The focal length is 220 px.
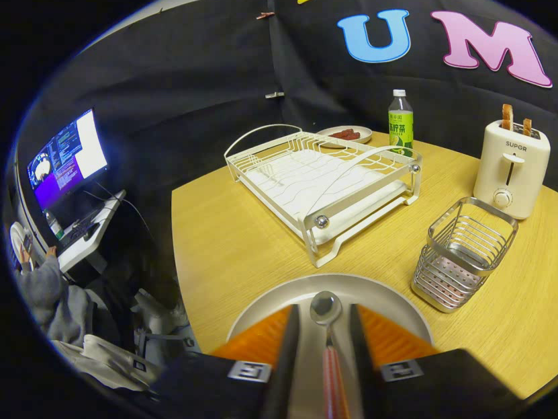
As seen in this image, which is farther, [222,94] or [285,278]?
[222,94]

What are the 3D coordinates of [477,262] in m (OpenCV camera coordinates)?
(0.219, 0.068, 0.165)

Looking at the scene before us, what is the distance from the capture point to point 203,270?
32.3 centimetres

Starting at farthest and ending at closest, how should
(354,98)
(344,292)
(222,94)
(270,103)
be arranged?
(270,103) > (222,94) > (354,98) > (344,292)

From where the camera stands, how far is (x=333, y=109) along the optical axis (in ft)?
2.887

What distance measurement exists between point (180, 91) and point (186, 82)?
2.27 inches

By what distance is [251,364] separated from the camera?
6.7cm

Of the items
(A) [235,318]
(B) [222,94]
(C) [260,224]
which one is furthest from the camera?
(B) [222,94]

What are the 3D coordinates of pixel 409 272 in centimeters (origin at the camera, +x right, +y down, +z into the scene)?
(15.2, 8.7, 21.8)

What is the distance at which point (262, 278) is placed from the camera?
0.910 ft

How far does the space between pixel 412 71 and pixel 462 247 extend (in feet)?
2.157

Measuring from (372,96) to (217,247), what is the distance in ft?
2.536

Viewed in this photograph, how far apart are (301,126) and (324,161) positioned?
2.035 feet

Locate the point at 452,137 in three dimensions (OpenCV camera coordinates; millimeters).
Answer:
(514, -273, 490)

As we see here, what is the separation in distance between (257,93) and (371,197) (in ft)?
3.115

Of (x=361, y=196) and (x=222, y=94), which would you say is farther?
(x=222, y=94)

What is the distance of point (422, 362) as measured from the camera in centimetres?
5.0

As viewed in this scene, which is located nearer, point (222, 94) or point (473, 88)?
point (473, 88)

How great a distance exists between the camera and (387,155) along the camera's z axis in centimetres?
34.5

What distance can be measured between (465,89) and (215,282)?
79.0 centimetres

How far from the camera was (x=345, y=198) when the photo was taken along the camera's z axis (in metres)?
0.248

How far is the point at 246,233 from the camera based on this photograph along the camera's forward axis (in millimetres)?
375

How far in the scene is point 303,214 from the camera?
0.232 meters
